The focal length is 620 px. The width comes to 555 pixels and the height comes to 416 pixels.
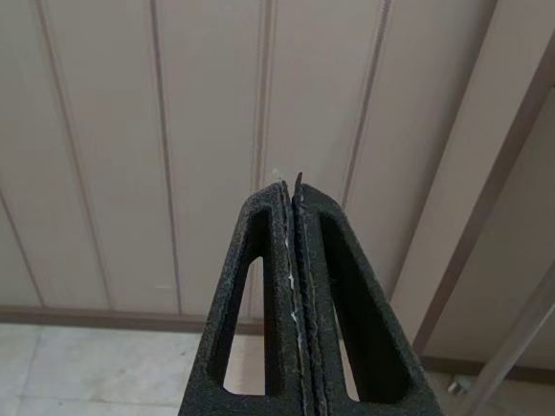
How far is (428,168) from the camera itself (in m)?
0.807

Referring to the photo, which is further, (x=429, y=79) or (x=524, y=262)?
(x=524, y=262)

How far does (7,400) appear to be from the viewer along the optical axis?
39.33 inches

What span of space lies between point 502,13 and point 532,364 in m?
0.697

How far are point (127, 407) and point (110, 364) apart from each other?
8.4cm

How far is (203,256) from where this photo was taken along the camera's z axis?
37.49 inches

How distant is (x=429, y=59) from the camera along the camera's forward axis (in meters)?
0.690

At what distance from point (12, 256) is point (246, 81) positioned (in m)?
0.501

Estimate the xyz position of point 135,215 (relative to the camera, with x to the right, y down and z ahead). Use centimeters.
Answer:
(-20.8, 0.9, 88.6)

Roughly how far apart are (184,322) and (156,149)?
0.397m

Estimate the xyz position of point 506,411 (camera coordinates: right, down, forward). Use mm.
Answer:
(371, 335, 1064)

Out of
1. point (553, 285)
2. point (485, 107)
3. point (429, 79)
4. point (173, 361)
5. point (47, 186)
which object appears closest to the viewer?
point (553, 285)

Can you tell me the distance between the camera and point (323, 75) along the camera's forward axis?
0.708 metres

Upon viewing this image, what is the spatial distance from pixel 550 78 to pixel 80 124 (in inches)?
20.74

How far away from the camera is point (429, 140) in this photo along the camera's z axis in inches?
30.43

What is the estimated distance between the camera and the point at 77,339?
3.518ft

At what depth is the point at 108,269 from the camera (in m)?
0.981

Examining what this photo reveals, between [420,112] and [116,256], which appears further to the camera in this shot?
[116,256]

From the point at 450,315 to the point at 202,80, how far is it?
21.50 inches

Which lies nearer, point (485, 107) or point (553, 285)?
point (553, 285)

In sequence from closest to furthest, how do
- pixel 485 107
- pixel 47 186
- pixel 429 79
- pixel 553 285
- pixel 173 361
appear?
pixel 553 285, pixel 485 107, pixel 429 79, pixel 47 186, pixel 173 361

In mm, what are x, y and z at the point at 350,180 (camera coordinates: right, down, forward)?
(88, -37, 827)

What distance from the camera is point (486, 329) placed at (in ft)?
3.335
